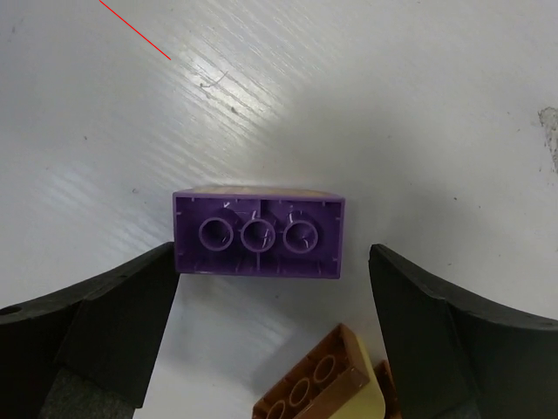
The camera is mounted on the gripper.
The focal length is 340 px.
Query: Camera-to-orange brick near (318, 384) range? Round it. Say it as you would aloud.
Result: fourteen centimetres
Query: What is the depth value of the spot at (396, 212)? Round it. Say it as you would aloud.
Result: fifteen centimetres
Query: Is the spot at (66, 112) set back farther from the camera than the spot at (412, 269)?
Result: yes
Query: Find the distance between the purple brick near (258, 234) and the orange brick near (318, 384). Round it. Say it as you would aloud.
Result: seven centimetres
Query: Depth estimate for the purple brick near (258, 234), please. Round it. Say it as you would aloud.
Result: thirteen centimetres
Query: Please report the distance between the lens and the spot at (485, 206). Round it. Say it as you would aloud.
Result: fifteen centimetres
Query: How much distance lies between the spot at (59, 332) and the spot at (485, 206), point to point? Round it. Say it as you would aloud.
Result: sixteen centimetres
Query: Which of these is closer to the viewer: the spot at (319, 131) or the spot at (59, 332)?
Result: the spot at (59, 332)
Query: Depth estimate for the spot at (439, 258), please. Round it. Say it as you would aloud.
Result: fifteen centimetres
